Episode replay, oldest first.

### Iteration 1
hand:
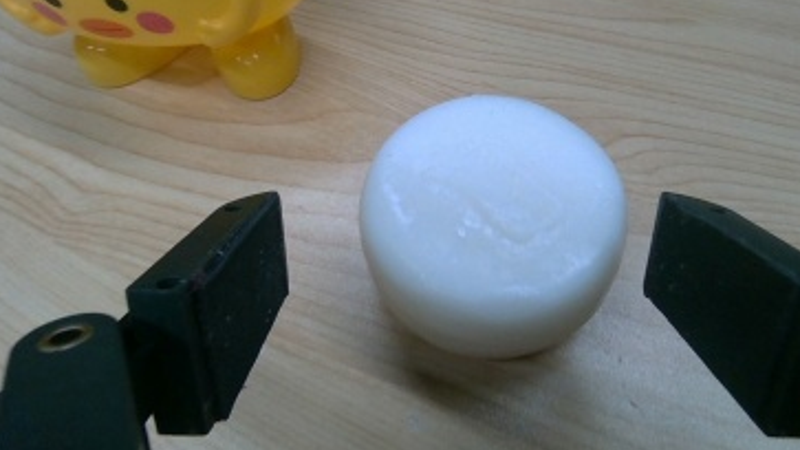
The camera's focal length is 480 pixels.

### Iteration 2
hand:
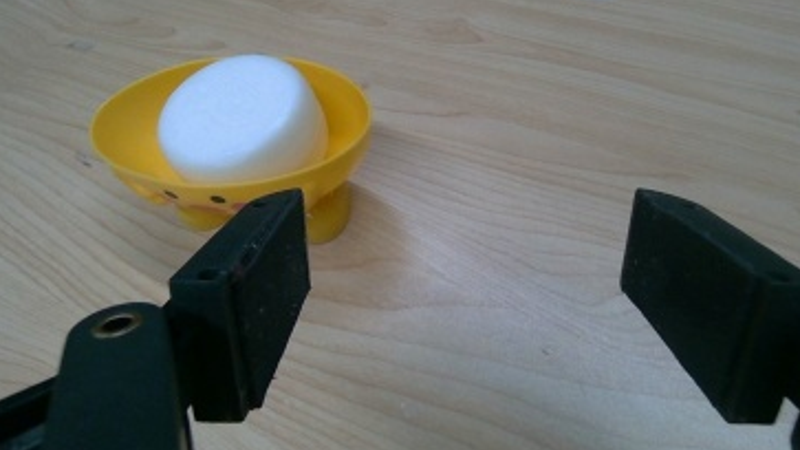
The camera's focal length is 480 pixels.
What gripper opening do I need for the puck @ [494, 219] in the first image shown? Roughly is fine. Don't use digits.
Sixty millimetres.
